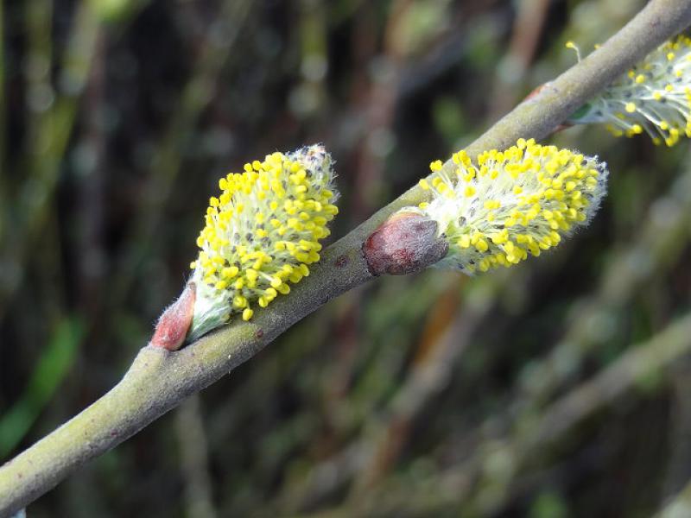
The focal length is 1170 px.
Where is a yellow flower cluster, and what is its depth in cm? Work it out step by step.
Pixel: (261, 235)
Endpoints: (190, 338), (321, 147)
Apparent span = √((321 - 190)² + (338 - 147)²) = 232 px
True span ≈ 2.2 cm
Depth = focal length × true span / apparent span = 1170 × 2.2 / 232 = 11.1 cm
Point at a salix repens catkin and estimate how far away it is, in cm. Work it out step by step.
Pixel: (510, 203)
Endpoints: (401, 211), (606, 177)
Apparent span = √((606 - 401)² + (211 - 177)²) = 208 px
True span ≈ 2.0 cm
Depth = focal length × true span / apparent span = 1170 × 2.0 / 208 = 11.2 cm
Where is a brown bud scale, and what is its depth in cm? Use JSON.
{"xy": [403, 245], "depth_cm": 11.0}
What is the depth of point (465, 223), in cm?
11.4
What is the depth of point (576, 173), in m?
0.114
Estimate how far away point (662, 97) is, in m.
0.132
